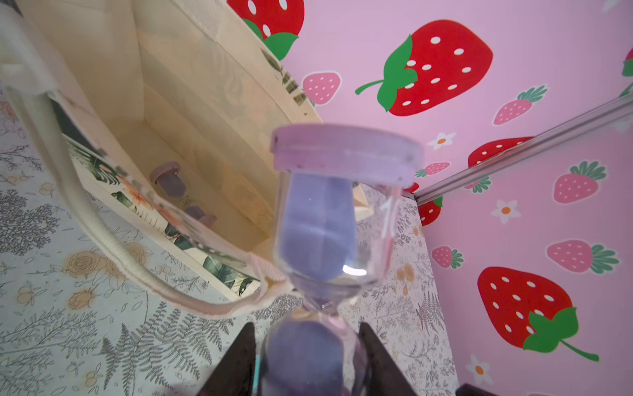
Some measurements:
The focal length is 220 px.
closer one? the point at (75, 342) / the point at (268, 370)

The point at (268, 370) is in front.

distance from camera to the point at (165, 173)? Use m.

0.340 metres.

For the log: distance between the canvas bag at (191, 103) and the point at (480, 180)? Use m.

Roughly 0.756 metres in a straight line.

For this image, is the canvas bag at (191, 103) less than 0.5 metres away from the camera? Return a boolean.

True

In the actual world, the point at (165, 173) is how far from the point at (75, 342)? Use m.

Estimated: 0.213 metres.

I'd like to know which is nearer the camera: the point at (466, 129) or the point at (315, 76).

The point at (315, 76) is the nearer one.

